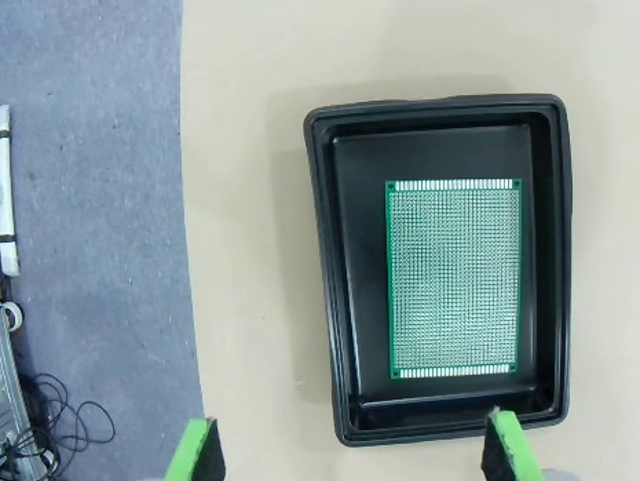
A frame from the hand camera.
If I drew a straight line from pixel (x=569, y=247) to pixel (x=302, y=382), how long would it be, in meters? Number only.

0.178

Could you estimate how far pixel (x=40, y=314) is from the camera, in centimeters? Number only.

127.7

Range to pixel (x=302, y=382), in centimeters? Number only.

30.1

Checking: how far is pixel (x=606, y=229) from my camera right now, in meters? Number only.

0.267

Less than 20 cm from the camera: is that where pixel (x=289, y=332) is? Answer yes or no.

No

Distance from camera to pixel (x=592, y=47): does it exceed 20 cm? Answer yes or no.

Yes

